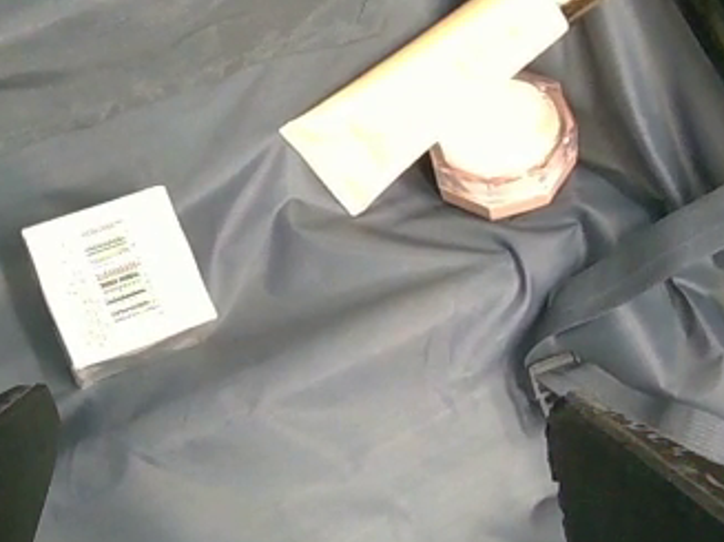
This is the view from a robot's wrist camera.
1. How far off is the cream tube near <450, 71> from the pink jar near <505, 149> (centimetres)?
4.4 cm
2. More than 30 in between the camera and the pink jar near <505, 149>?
no
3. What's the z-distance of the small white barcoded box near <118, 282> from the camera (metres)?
0.318 m
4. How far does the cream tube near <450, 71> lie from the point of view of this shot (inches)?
14.5 in
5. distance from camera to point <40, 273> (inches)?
12.3 in
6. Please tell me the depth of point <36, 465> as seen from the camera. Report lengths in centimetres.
13.6 cm
